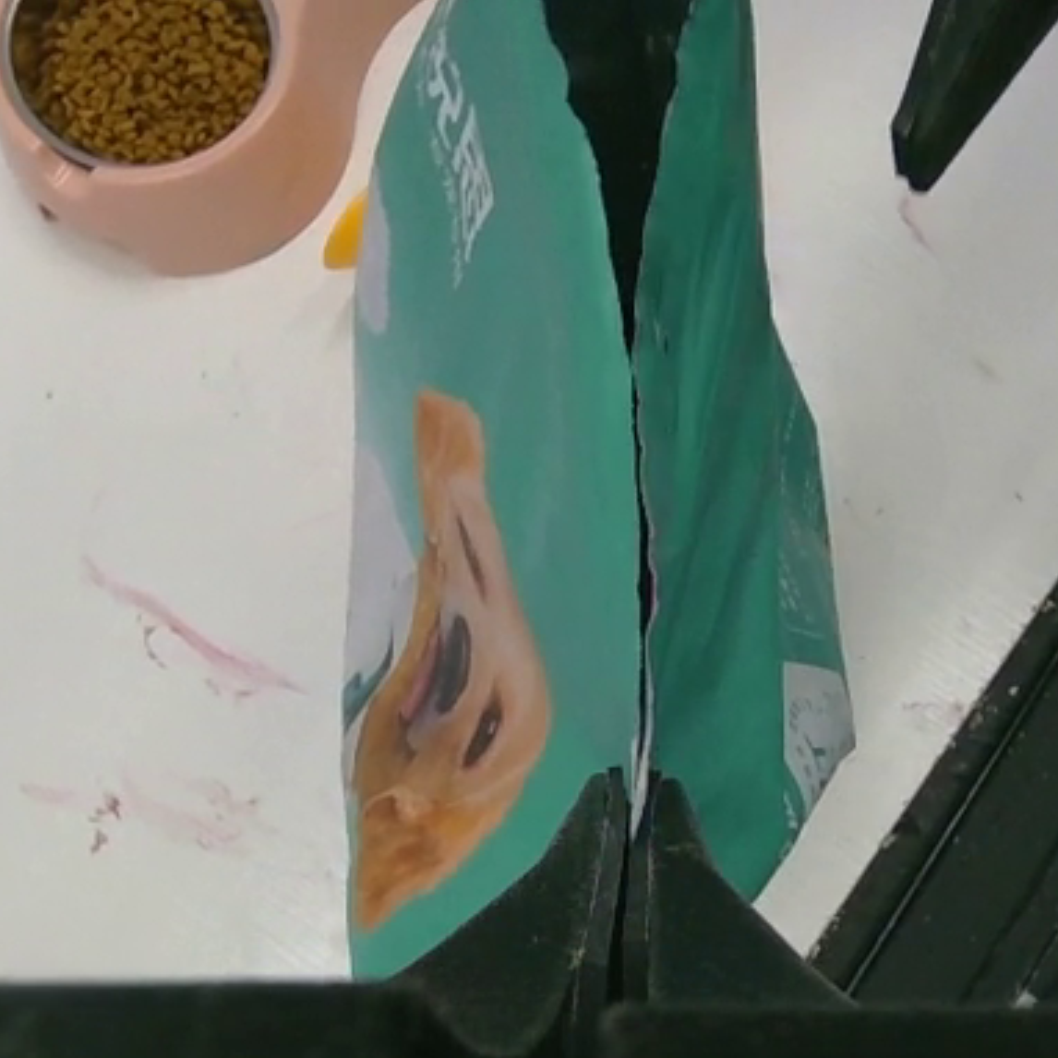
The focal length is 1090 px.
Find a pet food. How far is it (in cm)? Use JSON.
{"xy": [139, 76], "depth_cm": 48.6}
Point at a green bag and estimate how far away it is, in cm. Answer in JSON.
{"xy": [522, 477], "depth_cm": 17.9}
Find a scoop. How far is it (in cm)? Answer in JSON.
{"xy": [214, 211], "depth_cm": 48.3}
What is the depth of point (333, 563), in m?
0.491
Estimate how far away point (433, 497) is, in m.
0.227
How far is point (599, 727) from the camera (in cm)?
15.7
